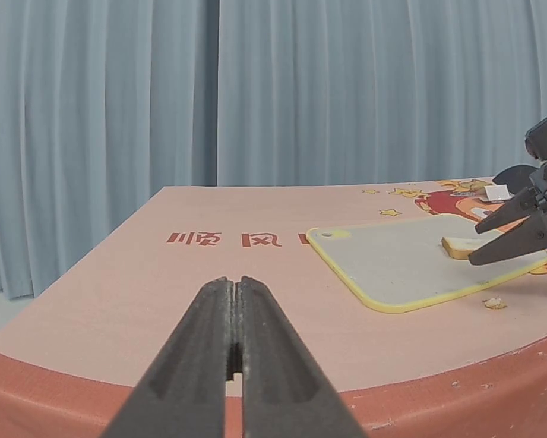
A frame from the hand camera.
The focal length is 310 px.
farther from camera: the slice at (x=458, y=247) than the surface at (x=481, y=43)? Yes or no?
No
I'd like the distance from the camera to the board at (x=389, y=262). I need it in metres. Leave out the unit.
0.334
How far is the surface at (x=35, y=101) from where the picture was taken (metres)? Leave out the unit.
1.017
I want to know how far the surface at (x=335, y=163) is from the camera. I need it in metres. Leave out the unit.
1.215
